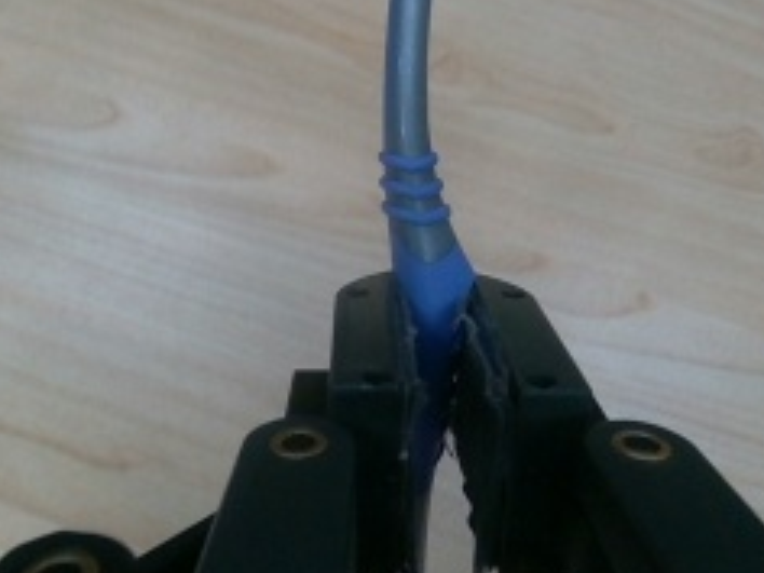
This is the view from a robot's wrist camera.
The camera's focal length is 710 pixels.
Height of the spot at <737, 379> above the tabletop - 0.0 centimetres
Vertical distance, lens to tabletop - 17.8 centimetres
